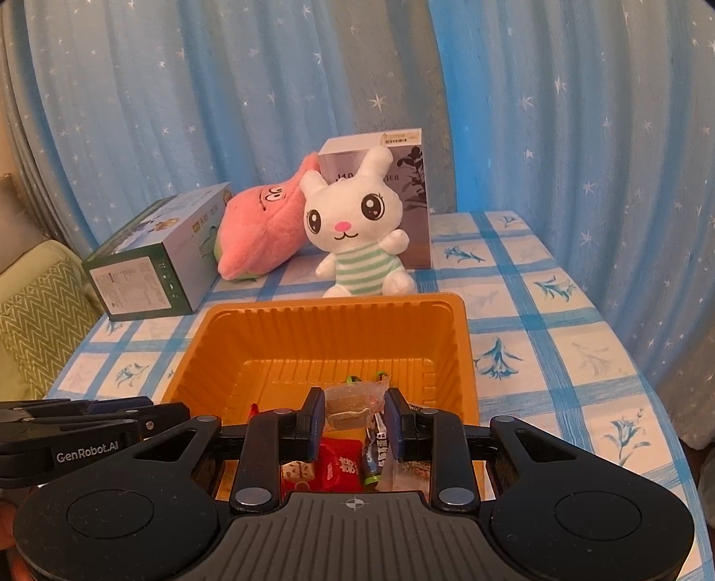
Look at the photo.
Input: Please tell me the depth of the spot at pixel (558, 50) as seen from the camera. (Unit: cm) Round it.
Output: 40 cm
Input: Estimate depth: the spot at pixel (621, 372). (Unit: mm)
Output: 286 mm
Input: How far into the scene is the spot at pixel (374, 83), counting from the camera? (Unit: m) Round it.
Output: 0.51 m
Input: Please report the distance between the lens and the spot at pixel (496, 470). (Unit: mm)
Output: 75 mm
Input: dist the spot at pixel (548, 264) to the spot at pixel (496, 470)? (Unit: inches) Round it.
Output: 18 in
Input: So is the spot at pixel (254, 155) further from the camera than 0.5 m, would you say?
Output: yes
